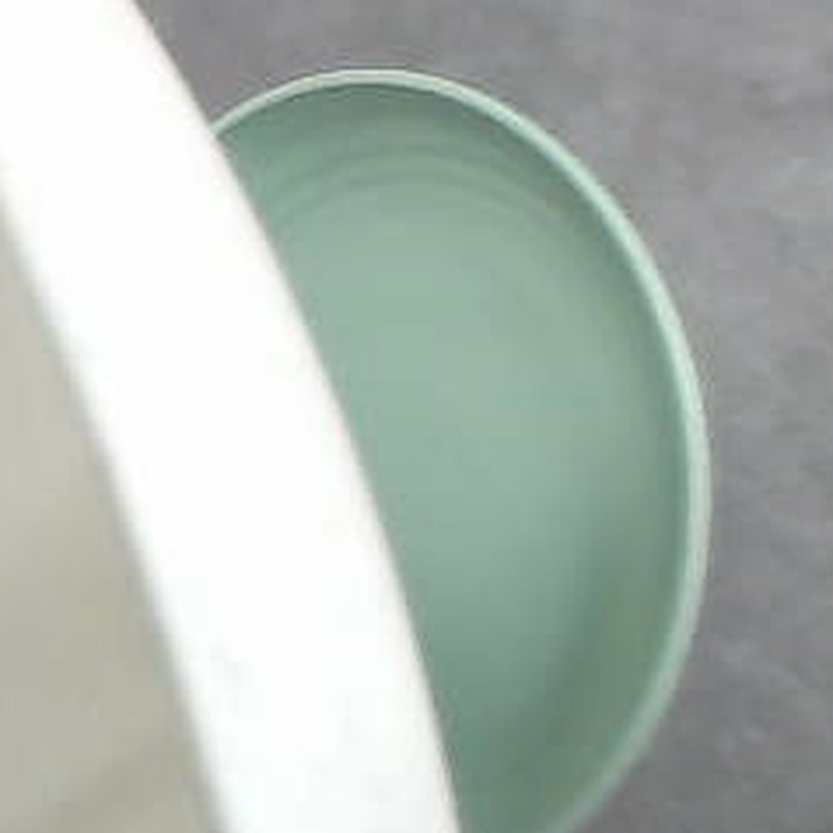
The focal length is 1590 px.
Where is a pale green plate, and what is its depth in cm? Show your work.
Position in the image: (484, 299)
Opposite edges: (395, 70), (632, 762)
Size in pixels = sqrt((632 - 395)^2 + (762 - 70)^2) = 731 px
Real size ≈ 16.9 cm
Depth = focal length * real size / size in pixels = 1590 * 16.9 / 731 = 36.8 cm
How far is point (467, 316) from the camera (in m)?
0.391
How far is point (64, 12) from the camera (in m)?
0.075
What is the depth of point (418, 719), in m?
0.076
